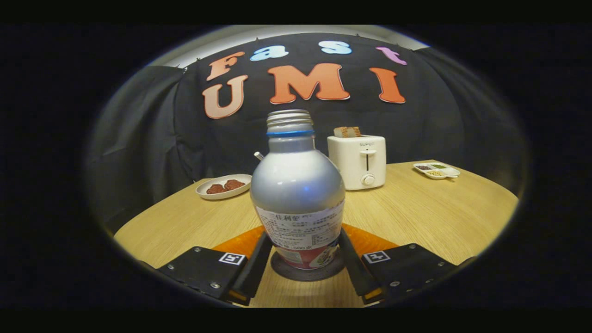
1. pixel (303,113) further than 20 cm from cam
No
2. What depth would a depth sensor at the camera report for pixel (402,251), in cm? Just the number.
6.7
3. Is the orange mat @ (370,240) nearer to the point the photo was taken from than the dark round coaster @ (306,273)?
Yes
